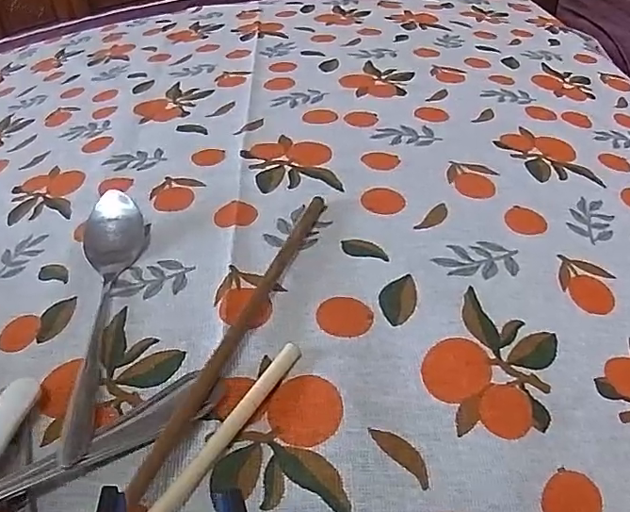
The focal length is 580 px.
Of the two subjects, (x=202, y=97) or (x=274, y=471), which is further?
(x=202, y=97)

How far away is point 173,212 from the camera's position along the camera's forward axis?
274 mm

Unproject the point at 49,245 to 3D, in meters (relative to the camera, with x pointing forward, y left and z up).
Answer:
(0.263, 0.128, 0.008)

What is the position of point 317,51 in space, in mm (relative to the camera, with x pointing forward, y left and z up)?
(439, -9, 161)

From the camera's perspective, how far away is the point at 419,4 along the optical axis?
1.787ft

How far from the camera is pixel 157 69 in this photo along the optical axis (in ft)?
1.447

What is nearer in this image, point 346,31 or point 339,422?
point 339,422

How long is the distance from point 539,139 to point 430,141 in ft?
0.220

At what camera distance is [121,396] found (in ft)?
0.616

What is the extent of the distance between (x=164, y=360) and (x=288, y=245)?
0.075 metres

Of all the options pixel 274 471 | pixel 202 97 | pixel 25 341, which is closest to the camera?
pixel 274 471

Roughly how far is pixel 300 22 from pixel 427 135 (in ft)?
0.818

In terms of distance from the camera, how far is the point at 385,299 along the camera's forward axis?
220 millimetres

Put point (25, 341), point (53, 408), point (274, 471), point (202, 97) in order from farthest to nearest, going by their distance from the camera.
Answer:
point (202, 97), point (25, 341), point (53, 408), point (274, 471)

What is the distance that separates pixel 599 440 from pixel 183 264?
17.7 centimetres

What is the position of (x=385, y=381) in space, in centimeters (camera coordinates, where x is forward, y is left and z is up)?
(18.9, -2.4, -4.0)

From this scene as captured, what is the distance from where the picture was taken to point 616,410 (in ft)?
0.576

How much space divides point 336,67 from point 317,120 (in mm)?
89

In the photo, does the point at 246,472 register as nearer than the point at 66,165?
Yes

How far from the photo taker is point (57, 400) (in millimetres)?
187

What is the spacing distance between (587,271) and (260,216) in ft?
0.485

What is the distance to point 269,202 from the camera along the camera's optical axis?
0.274m

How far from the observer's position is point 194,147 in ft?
1.065
